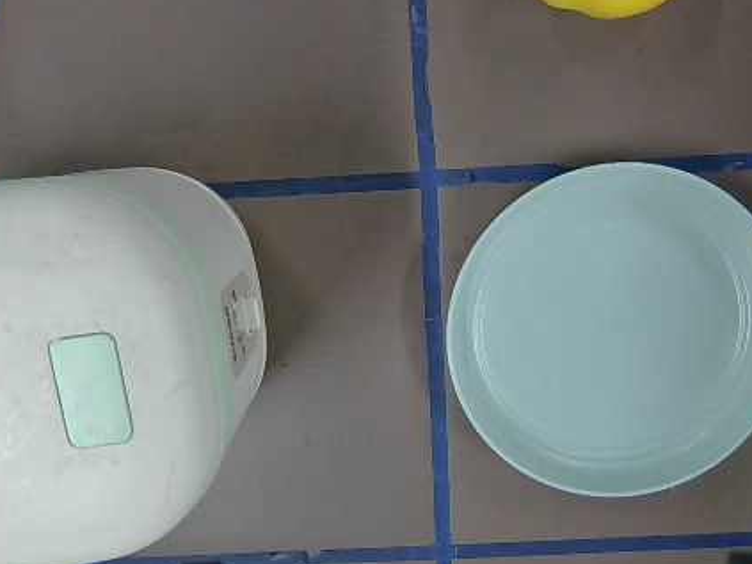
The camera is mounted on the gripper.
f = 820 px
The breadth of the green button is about 26 mm.
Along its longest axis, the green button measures 46 mm.
